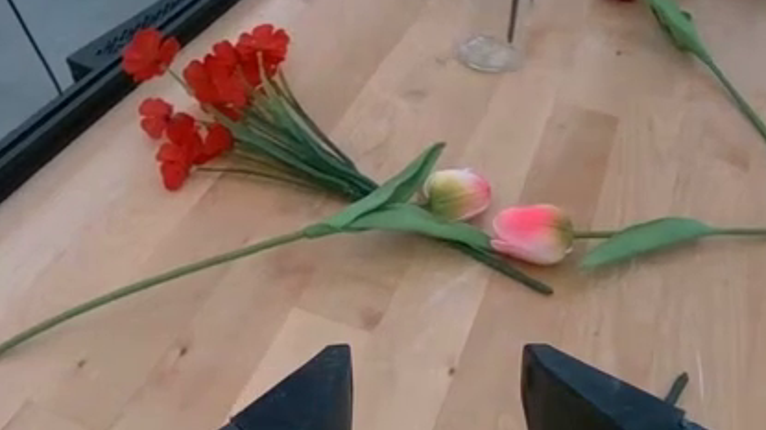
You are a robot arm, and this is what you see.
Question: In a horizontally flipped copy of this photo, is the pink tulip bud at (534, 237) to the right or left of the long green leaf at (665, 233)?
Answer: Right.

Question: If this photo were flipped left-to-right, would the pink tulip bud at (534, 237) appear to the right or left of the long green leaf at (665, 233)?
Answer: Right.

